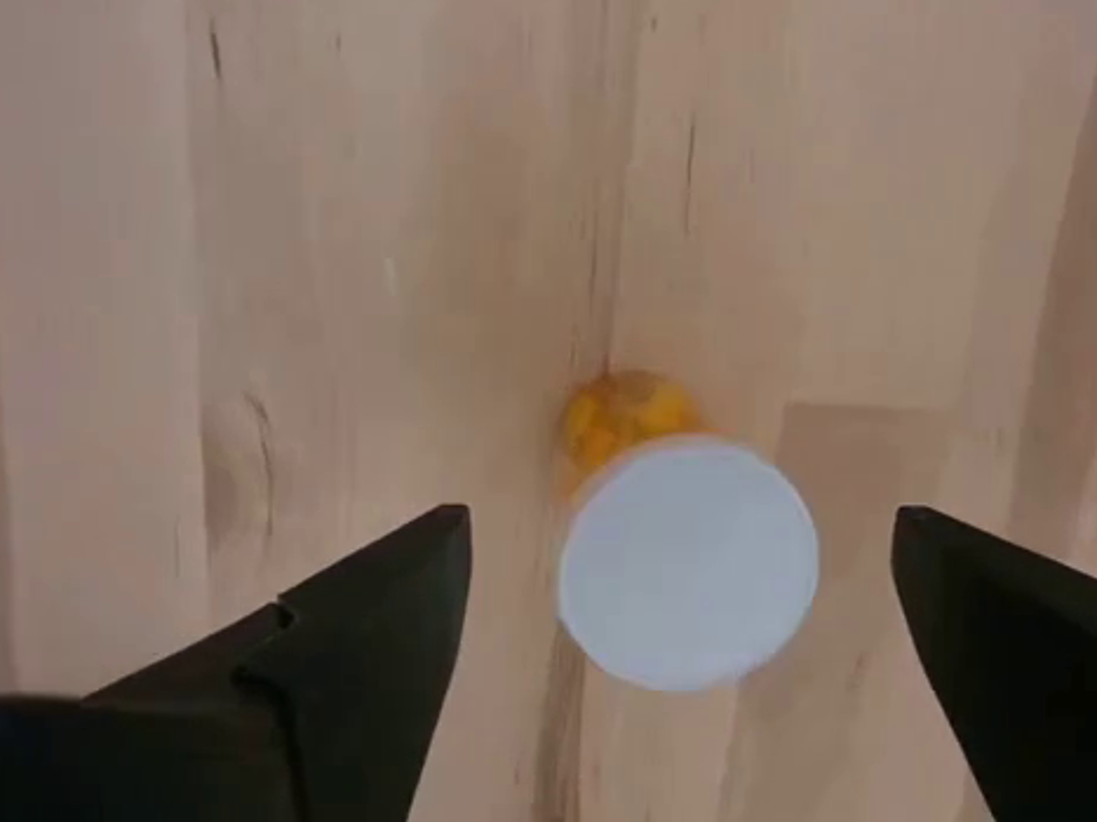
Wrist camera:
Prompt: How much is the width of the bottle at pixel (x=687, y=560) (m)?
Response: Around 0.042 meters

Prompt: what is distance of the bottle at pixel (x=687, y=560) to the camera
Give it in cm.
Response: Around 12.6 centimeters

